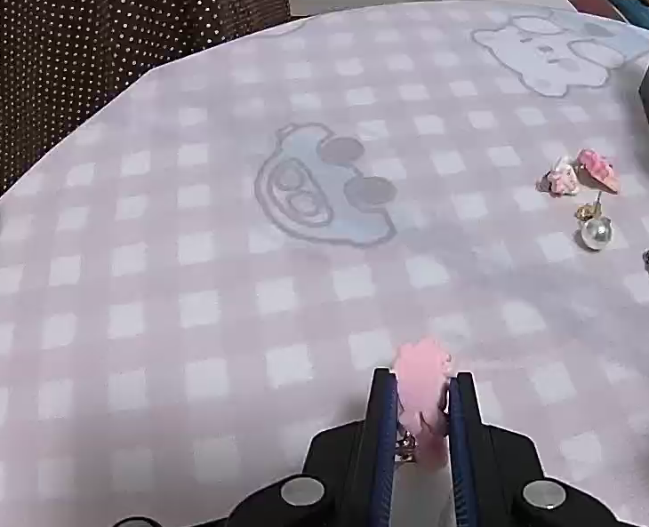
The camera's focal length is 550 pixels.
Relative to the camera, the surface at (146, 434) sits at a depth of 14.1 cm.
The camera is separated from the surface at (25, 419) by 14.2 cm.
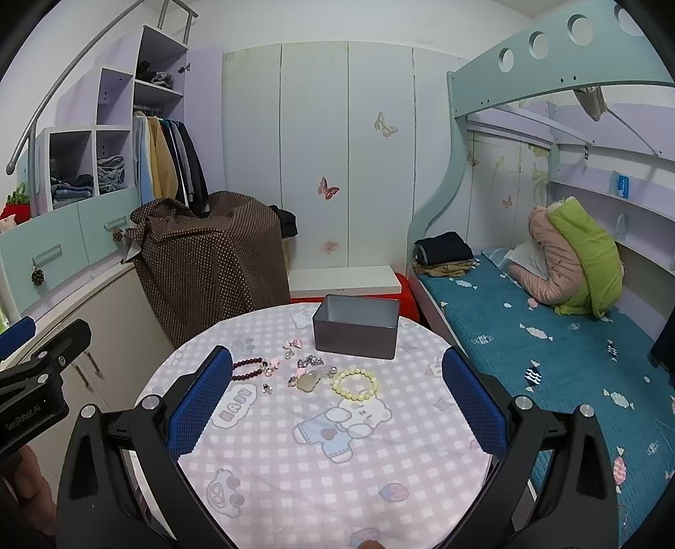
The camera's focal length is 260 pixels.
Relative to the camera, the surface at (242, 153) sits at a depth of 136.0 cm.
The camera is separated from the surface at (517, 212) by 148.8 cm.
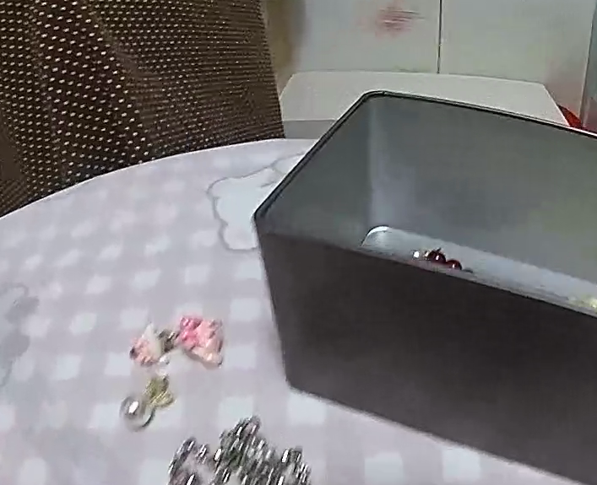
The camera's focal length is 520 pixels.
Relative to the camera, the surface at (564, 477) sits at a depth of 13.3 cm.
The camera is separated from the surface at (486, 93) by 112.4 cm.
